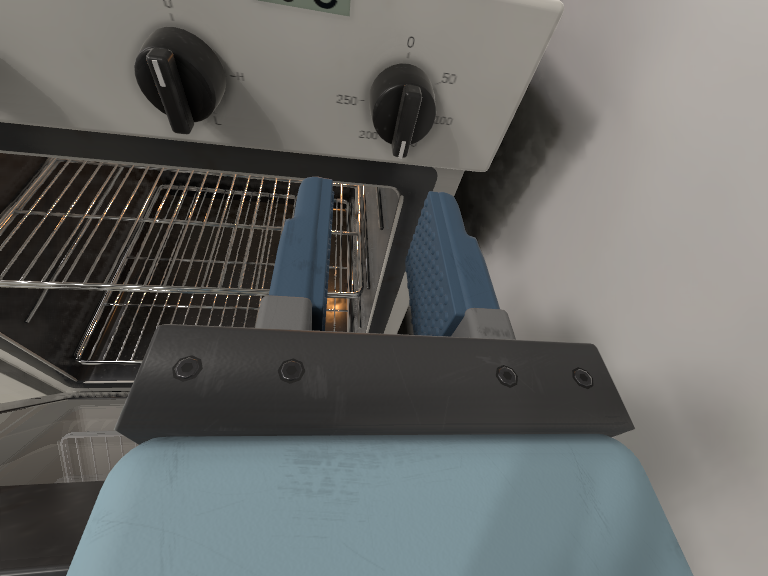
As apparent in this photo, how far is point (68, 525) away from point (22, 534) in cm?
1.6

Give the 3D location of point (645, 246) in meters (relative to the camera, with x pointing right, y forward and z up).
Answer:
(0.158, 0.202, 0.025)

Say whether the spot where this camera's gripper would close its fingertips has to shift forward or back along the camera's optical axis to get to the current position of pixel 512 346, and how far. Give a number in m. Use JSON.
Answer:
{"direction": "back", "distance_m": 0.055}

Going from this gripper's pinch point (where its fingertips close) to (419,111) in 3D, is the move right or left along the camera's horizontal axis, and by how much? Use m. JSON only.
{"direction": "right", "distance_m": 0.023}

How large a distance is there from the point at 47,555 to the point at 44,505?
0.062 metres

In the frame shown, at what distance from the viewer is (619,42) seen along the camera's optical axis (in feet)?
0.742

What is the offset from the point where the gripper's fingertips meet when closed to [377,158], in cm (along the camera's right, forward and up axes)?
(-0.1, 10.0, 6.5)

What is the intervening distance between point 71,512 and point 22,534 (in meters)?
0.021

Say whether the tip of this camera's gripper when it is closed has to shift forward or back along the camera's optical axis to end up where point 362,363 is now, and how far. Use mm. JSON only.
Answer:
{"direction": "back", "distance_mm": 64}

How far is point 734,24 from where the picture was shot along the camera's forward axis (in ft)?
0.528

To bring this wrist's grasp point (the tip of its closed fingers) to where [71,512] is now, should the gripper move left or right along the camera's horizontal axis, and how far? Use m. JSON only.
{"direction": "left", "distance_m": 0.156}

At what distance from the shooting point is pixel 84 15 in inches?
6.18

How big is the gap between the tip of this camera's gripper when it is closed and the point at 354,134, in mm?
114

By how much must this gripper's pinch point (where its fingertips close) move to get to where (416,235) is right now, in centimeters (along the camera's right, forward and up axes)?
(1.7, 0.1, -0.4)

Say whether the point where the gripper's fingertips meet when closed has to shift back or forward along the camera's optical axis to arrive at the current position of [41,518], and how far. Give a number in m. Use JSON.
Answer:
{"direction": "forward", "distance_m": 0.036}

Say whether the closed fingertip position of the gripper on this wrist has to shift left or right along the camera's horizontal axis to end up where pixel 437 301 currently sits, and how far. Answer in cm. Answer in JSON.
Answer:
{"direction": "right", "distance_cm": 2.0}

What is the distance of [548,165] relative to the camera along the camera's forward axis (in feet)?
0.968

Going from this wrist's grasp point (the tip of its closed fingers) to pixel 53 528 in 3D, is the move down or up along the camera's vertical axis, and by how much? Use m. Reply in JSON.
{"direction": "down", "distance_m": 0.136}

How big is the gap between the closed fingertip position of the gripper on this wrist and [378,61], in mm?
111

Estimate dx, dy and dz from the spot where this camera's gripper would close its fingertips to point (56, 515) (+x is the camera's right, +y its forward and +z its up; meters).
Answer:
(-0.161, 0.039, -0.138)
